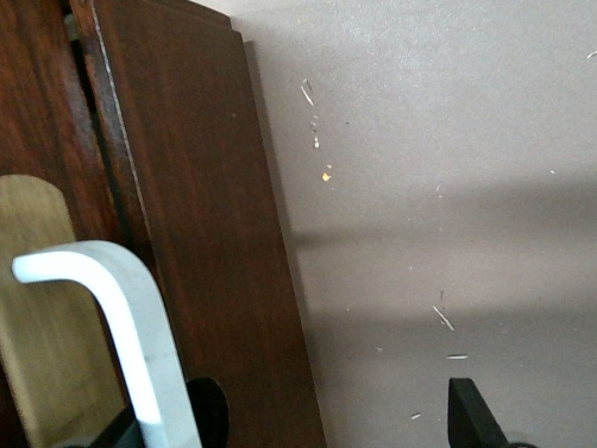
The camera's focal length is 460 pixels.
Compute the left/right, up/down and forward/back components of the move to the white handle @ (137,352), in the hand frame. (in inches) Roughly is fine. Positive means right and up and forward.
Answer: (-2, 1, -2)
